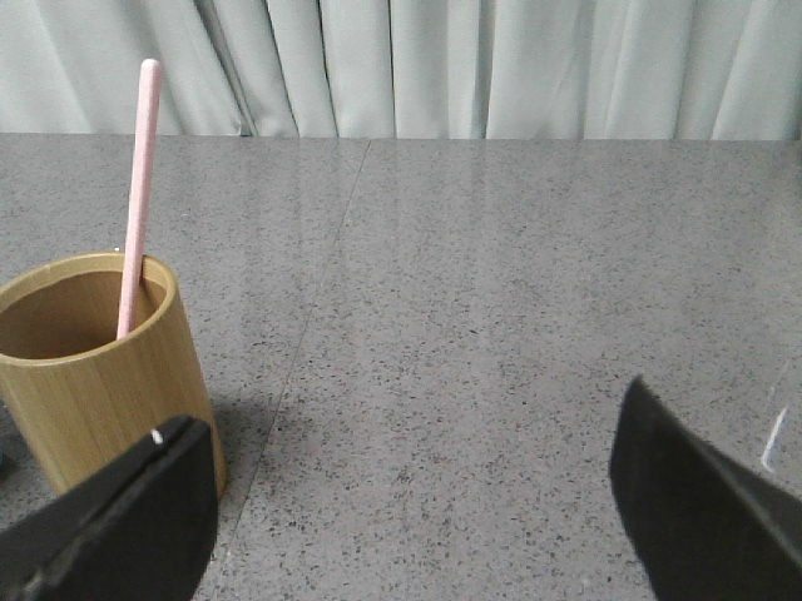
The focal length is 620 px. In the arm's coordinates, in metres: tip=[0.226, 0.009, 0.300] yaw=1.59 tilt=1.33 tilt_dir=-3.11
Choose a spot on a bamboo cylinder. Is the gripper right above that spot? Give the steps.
Bamboo cylinder: pixel (84, 393)
Spot straight below the gripper: below the picture
Error right in the picture ≈ -0.132 m
Error up in the picture ≈ 0.102 m
Picture right, in the arm's axes = (cos(yaw), sin(yaw)) = (cos(1.59), sin(1.59)) = (-0.019, 1.000)
Picture up, in the arm's axes = (-sin(yaw), cos(yaw)) = (-1.000, -0.019)
Move = error right × picture right + error up × picture up = -0.132 × (-0.019, 1.000) + 0.102 × (-1.000, -0.019) = (-0.099, -0.134) m
Target = tip + move = (0.226, 0.009) + (-0.099, -0.134) = (0.127, -0.125) m
Distance to move = √((-0.099)² + (-0.134)²) = 0.167 m
Lined up (within 0.02 m)? 0.167 ≥ 0.02, so no
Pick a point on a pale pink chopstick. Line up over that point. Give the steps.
Pale pink chopstick: pixel (152, 69)
Spot straight below the gripper: below the picture
Error right in the picture ≈ -0.102 m
Error up in the picture ≈ 0.180 m
Picture right, in the arm's axes = (cos(yaw), sin(yaw)) = (cos(1.59), sin(1.59)) = (-0.019, 1.000)
Picture up, in the arm's axes = (-sin(yaw), cos(yaw)) = (-1.000, -0.019)
Move = error right × picture right + error up × picture up = -0.102 × (-0.019, 1.000) + 0.180 × (-1.000, -0.019) = (-0.178, -0.105) m
Target = tip + move = (0.226, 0.009) + (-0.178, -0.105) = (0.048, -0.096) m
Distance to move = √((-0.178)² + (-0.105)²) = 0.207 m
Lined up before moving (within 0.02 m)? 0.207 ≥ 0.02, so no
